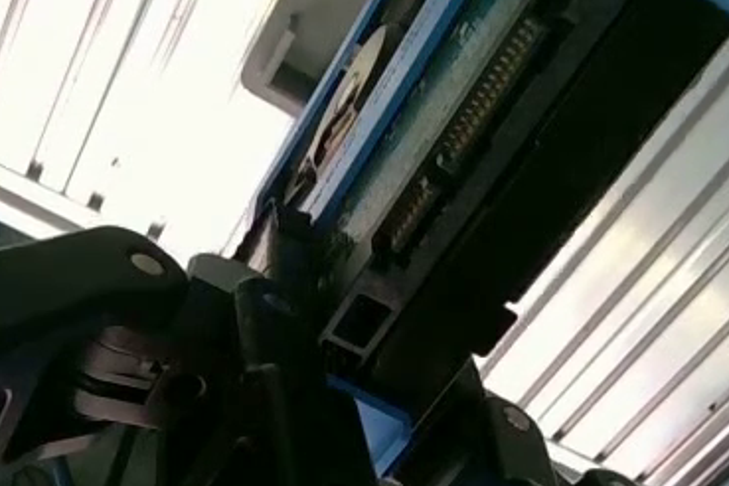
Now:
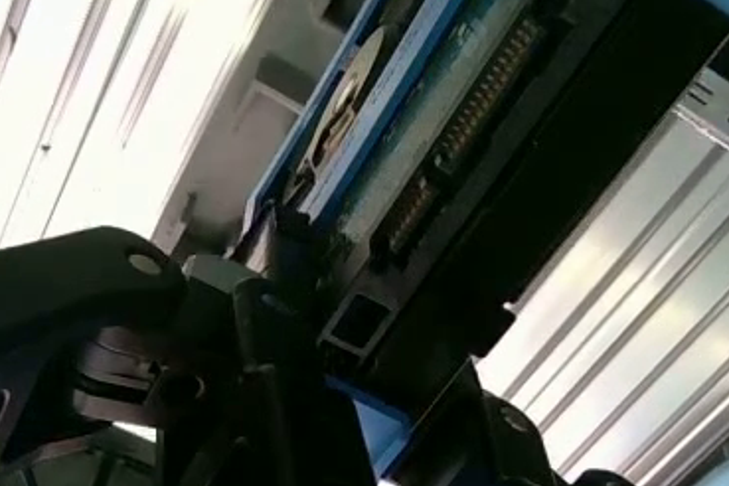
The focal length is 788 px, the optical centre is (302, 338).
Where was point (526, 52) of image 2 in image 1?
on the gripper
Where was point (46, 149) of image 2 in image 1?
out of view
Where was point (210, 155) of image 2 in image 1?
out of view
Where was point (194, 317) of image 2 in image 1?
on the gripper
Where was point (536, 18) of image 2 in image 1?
on the gripper
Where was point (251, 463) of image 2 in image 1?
on the gripper
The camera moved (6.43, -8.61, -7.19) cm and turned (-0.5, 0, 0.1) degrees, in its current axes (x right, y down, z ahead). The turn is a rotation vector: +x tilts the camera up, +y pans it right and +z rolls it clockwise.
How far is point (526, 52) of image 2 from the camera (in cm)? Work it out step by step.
Same point in image 1: it moves with the camera, so can't triangulate
Depth by eye ≈ 10.2 cm
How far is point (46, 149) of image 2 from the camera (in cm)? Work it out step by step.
Same point in image 1: out of view, so can't triangulate
Depth by eye ≈ 48.5 cm
